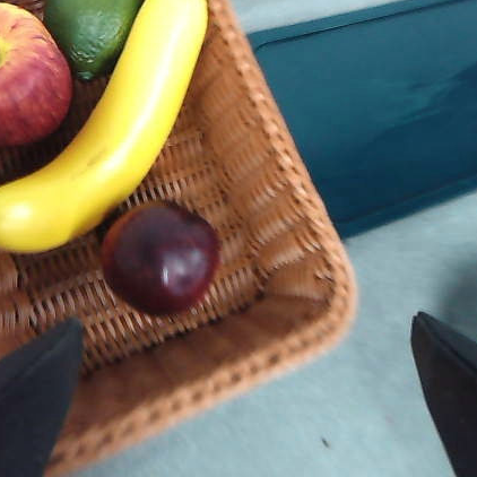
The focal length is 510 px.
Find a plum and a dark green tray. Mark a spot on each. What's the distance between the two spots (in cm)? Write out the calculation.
Plum: pixel (159, 257), depth ~ 24.8 cm
Dark green tray: pixel (422, 104), depth ~ 39.1 cm
Offset across the image ~ 20.2 cm
Depth offset = 39.1 - 24.8 = 14.3 cm
Total distance = sqrt(offset across the image**2 + depth offset**2) = sqrt(20.2**2 + 14.3**2) = 24.7 cm
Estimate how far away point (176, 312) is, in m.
0.26
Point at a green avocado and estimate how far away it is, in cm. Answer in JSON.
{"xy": [92, 5], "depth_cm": 29.0}
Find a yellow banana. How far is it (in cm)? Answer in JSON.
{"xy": [95, 138], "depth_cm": 28.0}
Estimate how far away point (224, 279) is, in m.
0.31
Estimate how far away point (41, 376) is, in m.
0.10
